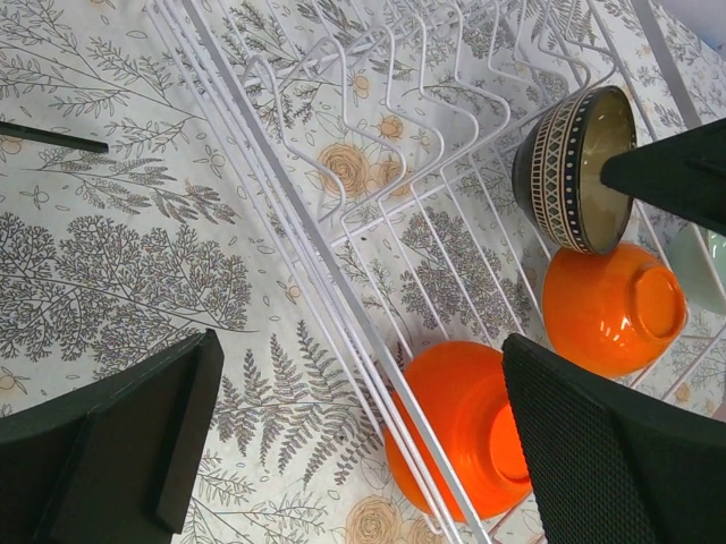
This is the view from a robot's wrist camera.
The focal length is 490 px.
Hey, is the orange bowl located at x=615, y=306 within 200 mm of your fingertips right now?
No.
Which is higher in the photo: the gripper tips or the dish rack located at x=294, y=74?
The dish rack located at x=294, y=74.
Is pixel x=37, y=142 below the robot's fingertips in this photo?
No.
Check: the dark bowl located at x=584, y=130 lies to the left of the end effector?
No.
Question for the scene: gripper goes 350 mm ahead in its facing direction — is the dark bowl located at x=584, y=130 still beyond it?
No.
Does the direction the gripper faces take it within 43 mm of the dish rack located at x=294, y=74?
No.
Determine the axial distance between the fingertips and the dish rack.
Around 240 mm.
